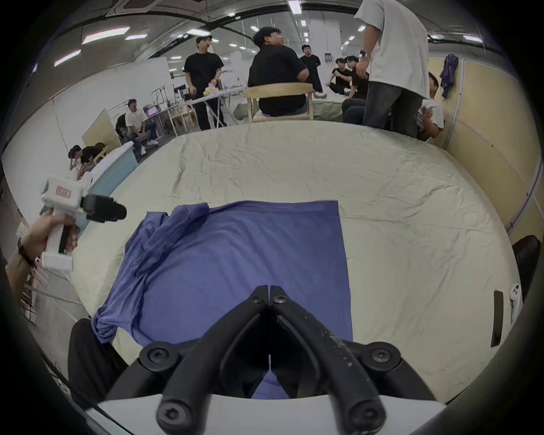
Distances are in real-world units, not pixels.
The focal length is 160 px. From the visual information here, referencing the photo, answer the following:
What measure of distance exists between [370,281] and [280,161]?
424mm

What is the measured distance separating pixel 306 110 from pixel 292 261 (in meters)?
1.302

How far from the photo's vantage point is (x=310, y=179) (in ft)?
1.370

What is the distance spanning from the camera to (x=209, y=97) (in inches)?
48.54

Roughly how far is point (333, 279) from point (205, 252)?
24.2 centimetres

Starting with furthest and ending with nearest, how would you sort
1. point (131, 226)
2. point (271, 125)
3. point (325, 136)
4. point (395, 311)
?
point (271, 125)
point (325, 136)
point (131, 226)
point (395, 311)

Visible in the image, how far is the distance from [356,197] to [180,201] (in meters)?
0.482

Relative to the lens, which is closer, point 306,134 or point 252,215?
point 252,215

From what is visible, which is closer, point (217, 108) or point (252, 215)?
point (252, 215)

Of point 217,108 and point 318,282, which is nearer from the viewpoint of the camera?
point 318,282

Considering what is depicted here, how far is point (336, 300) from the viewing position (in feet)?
0.705

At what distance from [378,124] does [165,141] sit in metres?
4.084

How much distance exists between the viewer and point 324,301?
217mm

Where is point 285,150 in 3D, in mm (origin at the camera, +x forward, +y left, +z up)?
(554, -47, 248)

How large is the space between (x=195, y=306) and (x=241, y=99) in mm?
2175

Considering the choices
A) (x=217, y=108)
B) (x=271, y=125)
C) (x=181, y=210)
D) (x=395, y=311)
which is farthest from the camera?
(x=217, y=108)

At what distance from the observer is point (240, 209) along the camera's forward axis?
36.7 cm

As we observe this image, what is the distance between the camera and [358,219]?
0.310 metres

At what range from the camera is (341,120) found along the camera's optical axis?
150.8 centimetres

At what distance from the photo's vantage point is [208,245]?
30.9 centimetres

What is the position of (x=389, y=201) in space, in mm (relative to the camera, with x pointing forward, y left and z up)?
(333, -294, 42)

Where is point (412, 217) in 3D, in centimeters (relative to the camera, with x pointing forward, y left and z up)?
(29.0, -33.7, 0.2)

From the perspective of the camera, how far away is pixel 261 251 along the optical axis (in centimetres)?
29.0
